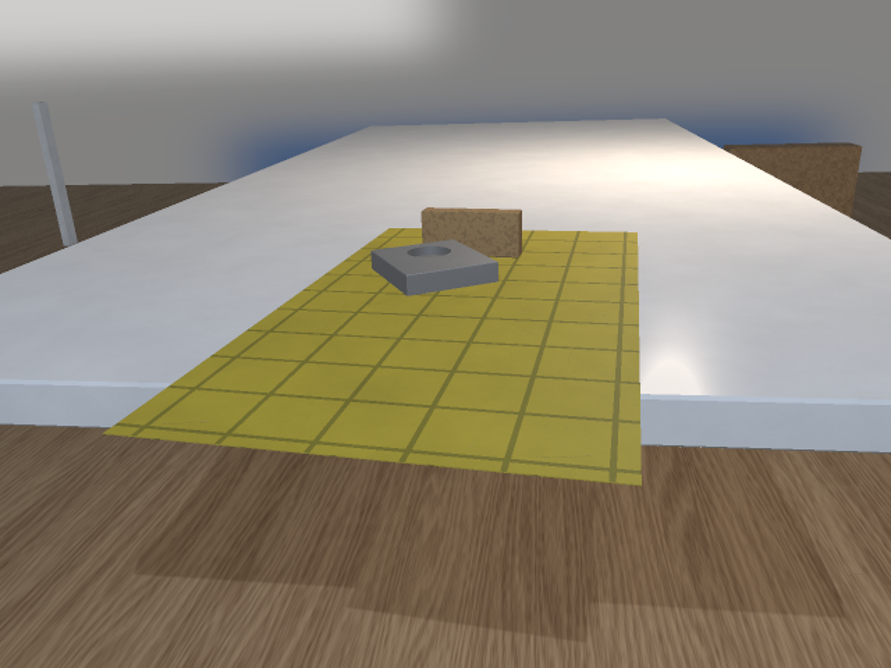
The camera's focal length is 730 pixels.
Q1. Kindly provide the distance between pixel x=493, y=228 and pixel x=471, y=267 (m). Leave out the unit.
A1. 0.08

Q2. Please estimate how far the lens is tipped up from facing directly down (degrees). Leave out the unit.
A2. 69

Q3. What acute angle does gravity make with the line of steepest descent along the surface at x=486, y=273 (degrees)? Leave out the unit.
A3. 0

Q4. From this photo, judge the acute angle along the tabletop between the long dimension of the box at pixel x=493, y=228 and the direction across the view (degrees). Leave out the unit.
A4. 17

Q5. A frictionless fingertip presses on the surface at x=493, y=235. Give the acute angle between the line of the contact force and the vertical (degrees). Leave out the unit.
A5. 90

